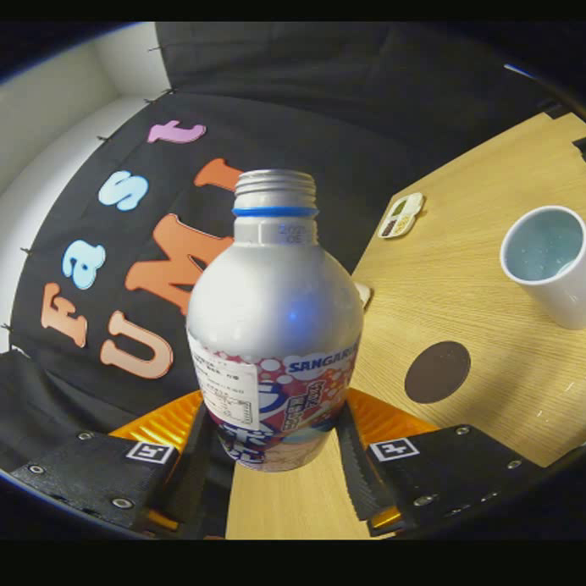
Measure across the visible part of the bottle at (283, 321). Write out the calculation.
Real span ≈ 5.9 cm
Edges: (189, 302), (360, 338)
Span in the image = sqrt((360 - 189)^2 + (338 - 302)^2) = 175 px
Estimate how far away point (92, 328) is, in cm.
80.1
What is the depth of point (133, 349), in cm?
80.3
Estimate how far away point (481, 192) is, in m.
0.24
